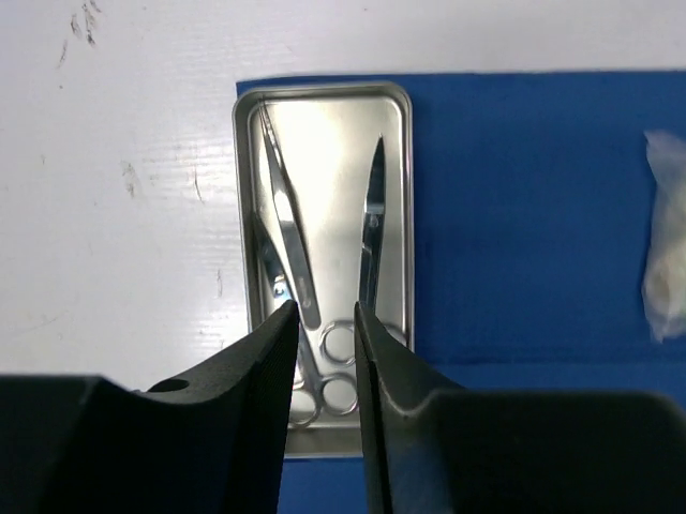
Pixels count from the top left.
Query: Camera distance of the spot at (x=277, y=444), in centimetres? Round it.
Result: 11 cm
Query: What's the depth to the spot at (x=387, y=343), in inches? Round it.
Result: 4 in
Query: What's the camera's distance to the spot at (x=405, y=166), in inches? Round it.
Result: 9 in
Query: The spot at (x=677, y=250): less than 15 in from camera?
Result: yes
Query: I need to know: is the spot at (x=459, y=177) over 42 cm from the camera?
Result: no
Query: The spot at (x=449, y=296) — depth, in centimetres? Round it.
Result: 25 cm
